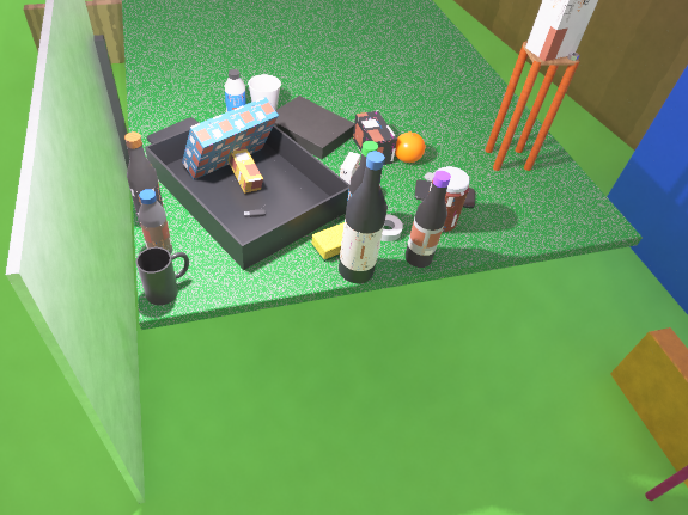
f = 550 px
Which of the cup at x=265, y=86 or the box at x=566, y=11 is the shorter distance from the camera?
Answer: The box.
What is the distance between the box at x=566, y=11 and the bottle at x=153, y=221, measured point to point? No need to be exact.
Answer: 0.9 m.
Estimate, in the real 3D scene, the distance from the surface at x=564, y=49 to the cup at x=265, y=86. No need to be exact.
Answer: 0.7 m.
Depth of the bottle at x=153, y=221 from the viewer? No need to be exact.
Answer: 1.1 m.
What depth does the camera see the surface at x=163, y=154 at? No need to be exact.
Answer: 1.3 m.
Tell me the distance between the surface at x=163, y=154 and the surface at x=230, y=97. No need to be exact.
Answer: 0.3 m.
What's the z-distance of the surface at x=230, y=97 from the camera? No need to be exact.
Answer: 1.4 m.
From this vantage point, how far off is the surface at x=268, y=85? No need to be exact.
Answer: 1.5 m.
